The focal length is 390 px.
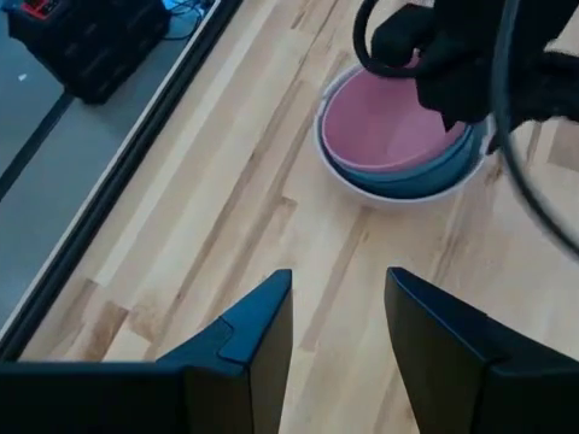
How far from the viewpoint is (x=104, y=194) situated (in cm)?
51.2

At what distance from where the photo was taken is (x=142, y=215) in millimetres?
509

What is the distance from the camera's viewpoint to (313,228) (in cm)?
47.6

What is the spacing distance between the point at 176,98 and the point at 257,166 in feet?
0.54

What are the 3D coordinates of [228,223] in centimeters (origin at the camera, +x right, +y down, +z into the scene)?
(-7.6, 0.8, 49.1)

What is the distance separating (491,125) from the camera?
40.2 centimetres

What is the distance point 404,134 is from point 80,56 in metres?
1.42

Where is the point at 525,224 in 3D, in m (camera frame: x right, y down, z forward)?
(0.274, 0.009, 0.447)

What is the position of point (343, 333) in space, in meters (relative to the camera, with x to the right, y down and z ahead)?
(0.059, 0.129, 0.430)

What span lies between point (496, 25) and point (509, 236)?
28.5cm

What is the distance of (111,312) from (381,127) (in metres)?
0.39

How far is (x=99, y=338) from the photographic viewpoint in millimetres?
460

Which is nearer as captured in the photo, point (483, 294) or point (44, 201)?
point (483, 294)

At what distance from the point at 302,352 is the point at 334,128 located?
0.805 feet

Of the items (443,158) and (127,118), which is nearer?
(443,158)

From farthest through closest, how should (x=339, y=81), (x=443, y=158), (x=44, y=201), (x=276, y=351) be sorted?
(x=44, y=201), (x=339, y=81), (x=443, y=158), (x=276, y=351)

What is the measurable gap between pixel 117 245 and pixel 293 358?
263mm

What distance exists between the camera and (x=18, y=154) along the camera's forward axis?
5.248 feet

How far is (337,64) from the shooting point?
55.8 centimetres

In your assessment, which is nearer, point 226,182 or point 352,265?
point 352,265

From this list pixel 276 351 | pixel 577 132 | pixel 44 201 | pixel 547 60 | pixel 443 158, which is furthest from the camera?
pixel 44 201

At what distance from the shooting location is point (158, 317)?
1.510 ft

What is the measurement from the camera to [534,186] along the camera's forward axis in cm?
46.2
